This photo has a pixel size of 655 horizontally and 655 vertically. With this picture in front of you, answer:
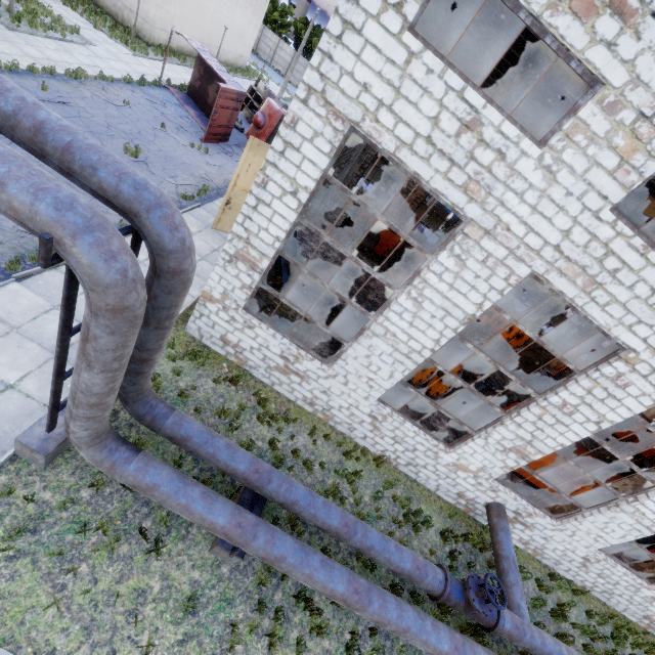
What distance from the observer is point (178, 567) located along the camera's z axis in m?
6.07

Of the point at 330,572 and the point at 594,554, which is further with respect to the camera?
the point at 594,554

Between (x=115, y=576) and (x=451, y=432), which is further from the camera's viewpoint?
(x=451, y=432)

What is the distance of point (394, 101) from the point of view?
18.3 ft

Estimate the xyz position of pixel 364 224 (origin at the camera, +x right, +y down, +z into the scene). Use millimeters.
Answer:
(2256, -6213, 19781)

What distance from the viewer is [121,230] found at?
402 centimetres

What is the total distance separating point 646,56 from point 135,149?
16260 millimetres

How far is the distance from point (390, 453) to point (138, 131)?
18070 mm

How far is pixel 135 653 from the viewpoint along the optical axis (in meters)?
5.12

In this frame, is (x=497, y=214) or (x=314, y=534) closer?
(x=497, y=214)

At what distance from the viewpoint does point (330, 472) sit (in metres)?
9.21

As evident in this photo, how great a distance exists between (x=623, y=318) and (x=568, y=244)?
2073 millimetres

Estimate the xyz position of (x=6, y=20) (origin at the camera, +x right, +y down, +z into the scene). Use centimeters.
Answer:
(-1518, -1450, 1549)

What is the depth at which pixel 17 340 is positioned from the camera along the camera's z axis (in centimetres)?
704

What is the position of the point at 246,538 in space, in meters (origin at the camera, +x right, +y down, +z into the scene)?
(-1.46, 3.80, 5.88)

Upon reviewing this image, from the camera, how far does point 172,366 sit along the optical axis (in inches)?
332

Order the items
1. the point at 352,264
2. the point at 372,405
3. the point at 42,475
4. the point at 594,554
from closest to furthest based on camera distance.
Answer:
the point at 42,475, the point at 372,405, the point at 594,554, the point at 352,264

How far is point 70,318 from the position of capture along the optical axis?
4.14 meters

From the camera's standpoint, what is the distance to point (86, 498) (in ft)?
19.6

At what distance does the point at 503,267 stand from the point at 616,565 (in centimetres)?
1169

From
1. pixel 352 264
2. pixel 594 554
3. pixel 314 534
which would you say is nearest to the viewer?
pixel 314 534

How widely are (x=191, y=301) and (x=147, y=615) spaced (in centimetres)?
753

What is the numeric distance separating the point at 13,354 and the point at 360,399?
26.5 feet
